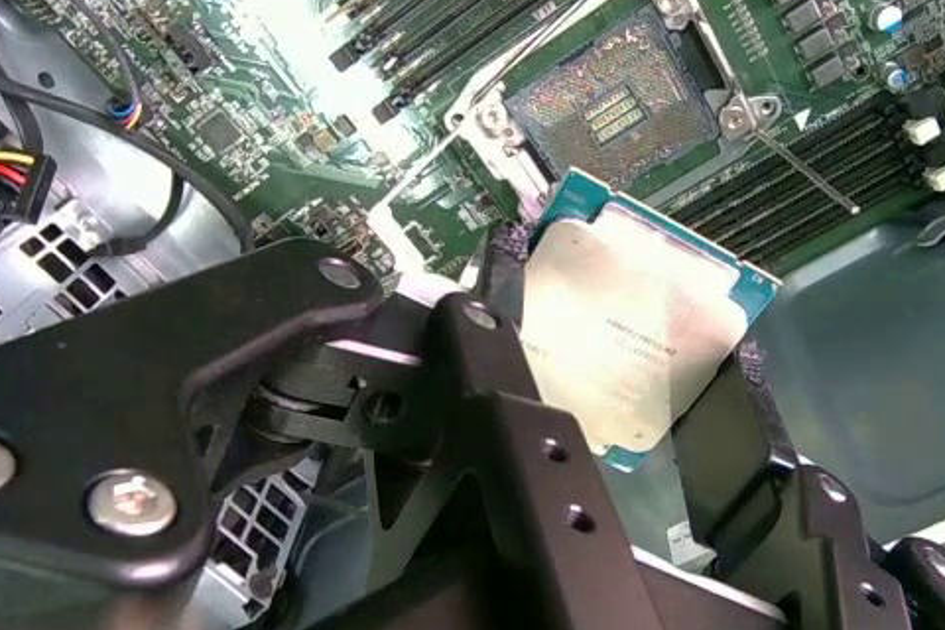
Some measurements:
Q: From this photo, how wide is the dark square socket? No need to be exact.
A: Side to side, the width of the dark square socket is about 0.06 metres.
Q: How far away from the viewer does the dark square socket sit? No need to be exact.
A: The distance between the lens and the dark square socket is 0.27 metres.
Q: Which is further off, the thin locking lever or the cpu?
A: Depth comparison of the thin locking lever and the cpu: the farther is the thin locking lever.
